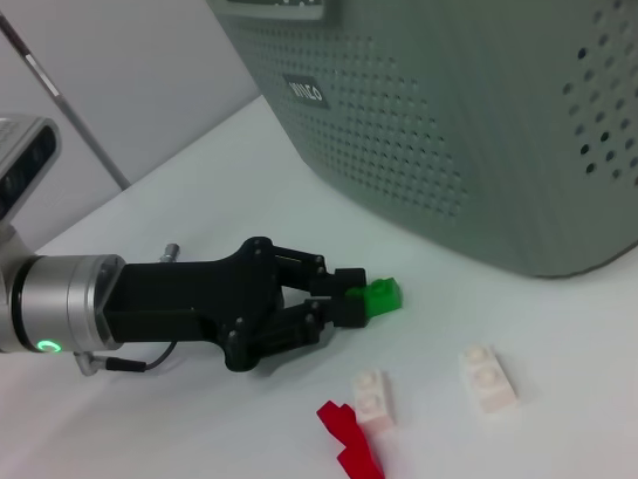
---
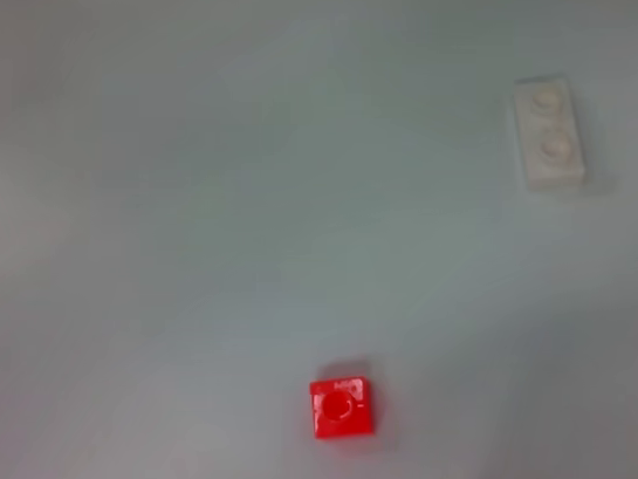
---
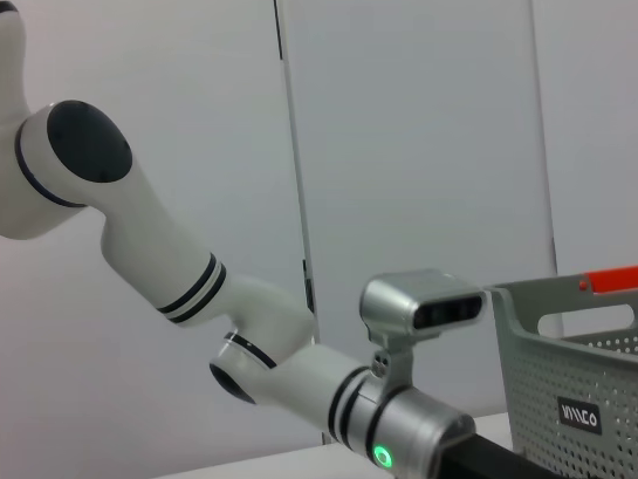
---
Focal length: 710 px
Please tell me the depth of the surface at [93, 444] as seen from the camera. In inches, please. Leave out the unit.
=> 34.2
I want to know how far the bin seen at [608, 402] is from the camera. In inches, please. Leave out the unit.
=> 19.8
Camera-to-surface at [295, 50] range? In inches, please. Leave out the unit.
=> 35.5
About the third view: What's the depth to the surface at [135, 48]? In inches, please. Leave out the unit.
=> 34.2
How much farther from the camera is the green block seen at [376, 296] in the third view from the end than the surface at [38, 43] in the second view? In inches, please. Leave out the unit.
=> 4.9
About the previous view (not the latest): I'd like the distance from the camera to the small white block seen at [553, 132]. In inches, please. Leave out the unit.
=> 8.3
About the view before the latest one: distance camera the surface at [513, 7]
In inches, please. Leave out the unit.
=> 9.3
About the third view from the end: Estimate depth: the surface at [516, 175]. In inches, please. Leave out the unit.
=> 12.1
